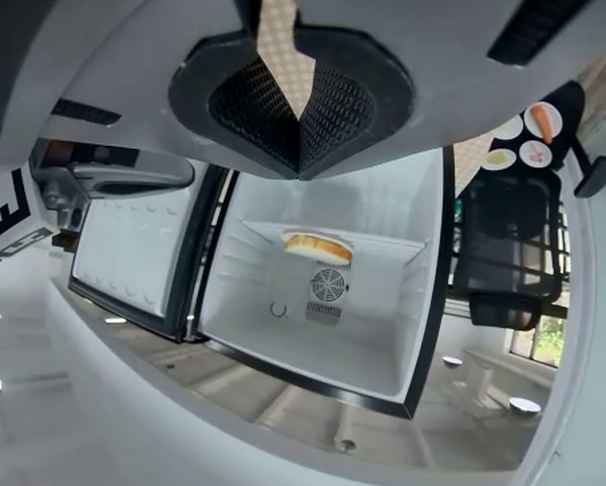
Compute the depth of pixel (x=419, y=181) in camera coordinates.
38.9cm
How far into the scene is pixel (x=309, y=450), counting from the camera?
86.2cm
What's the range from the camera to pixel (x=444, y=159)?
28.7cm
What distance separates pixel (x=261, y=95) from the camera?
8.5cm
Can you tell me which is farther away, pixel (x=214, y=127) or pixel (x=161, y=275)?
pixel (x=161, y=275)
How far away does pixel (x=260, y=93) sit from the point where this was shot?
8.4cm
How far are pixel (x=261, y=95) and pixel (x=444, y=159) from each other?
32.7cm
